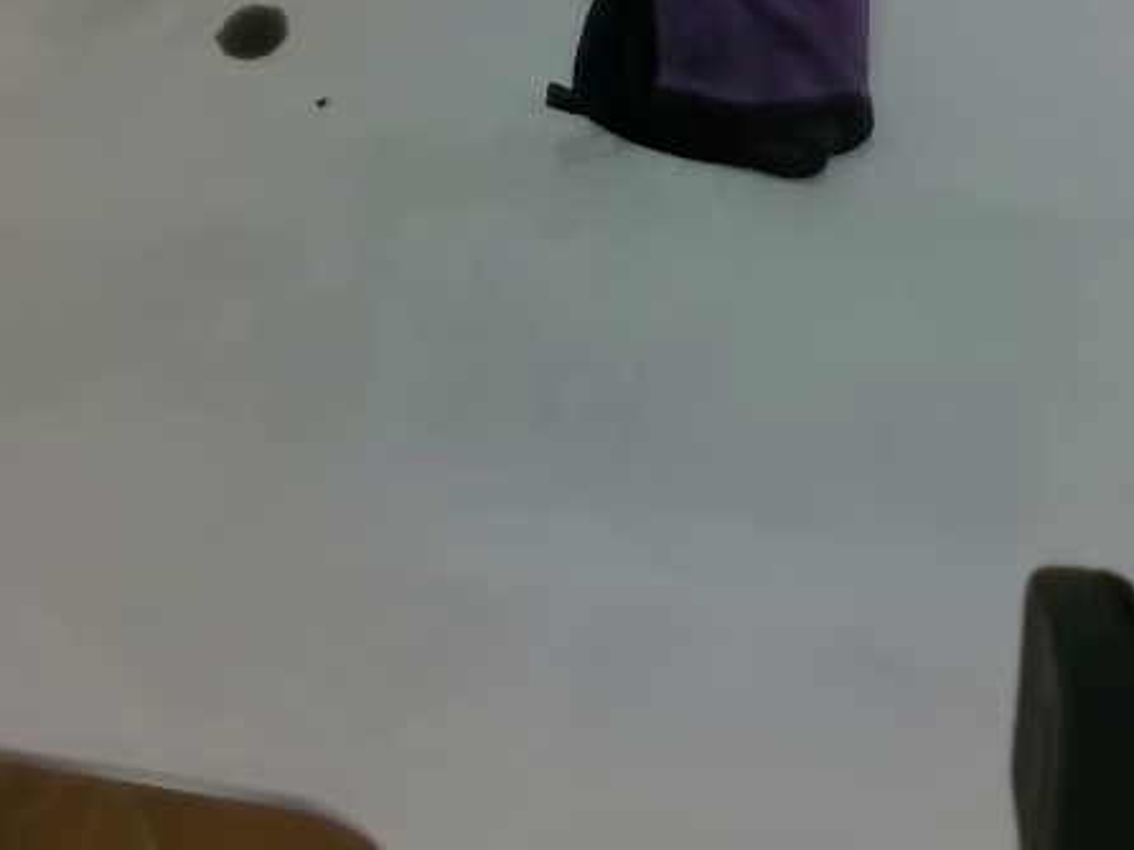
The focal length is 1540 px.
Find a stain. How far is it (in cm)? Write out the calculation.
Location: (252, 29)
Opposite edges: (217, 31), (288, 31)
Span in the image = 288 - 217 = 71 px
Physical span: about 2.7 cm
Distance from the camera = focal length * physical span / span in the image = 1540 * 2.7 / 71 = 58.6 cm
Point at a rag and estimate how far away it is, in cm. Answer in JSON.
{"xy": [743, 24], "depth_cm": 58.5}
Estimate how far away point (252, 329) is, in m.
0.53
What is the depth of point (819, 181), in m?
0.56
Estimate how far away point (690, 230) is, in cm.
55.1
